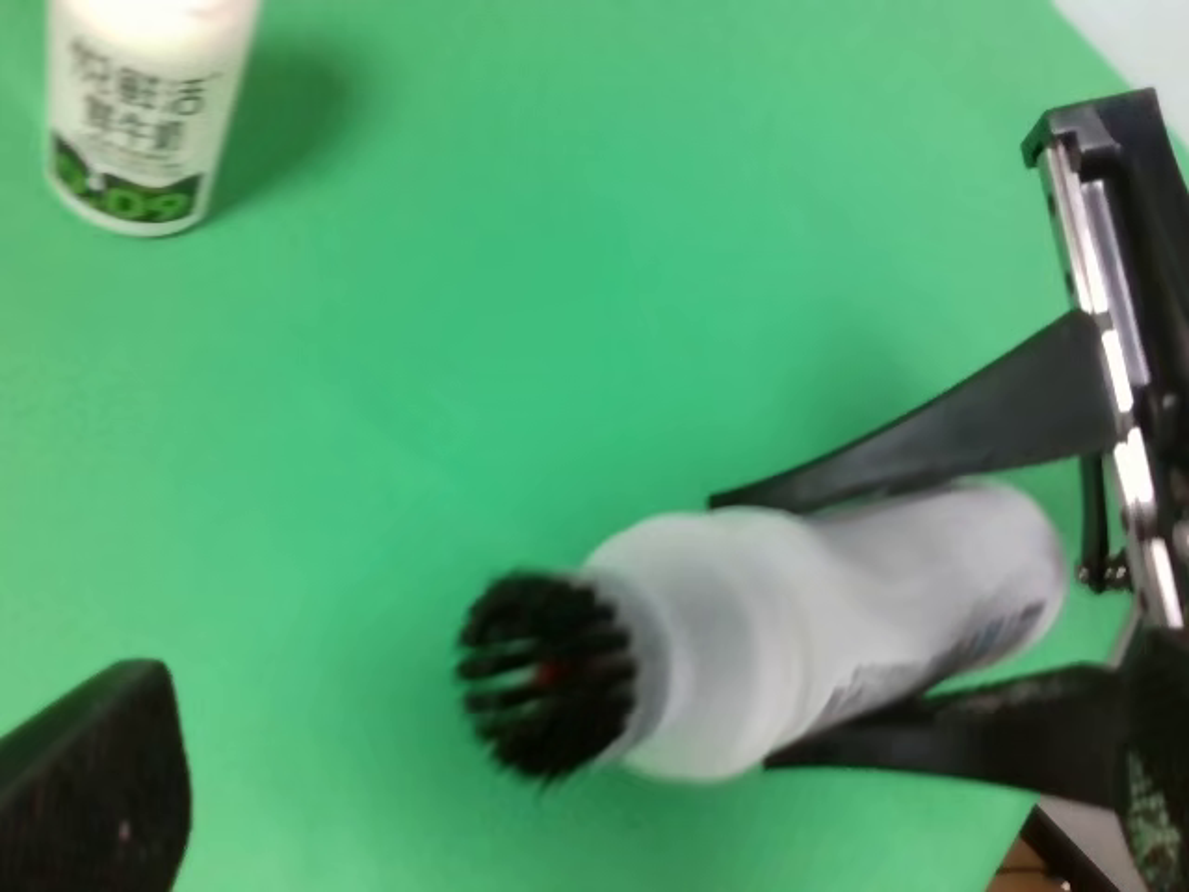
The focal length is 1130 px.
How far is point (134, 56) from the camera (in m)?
0.306
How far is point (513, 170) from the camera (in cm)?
46.0
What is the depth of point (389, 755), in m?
0.365
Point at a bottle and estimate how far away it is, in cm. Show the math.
Location: (142, 69)
Edges: (49, 118), (229, 118)
Size in pixels = 229 - 49 = 180 px
Real size: about 5.3 cm
Distance = focal length * real size / size in pixels = 1130 * 5.3 / 180 = 33.3 cm
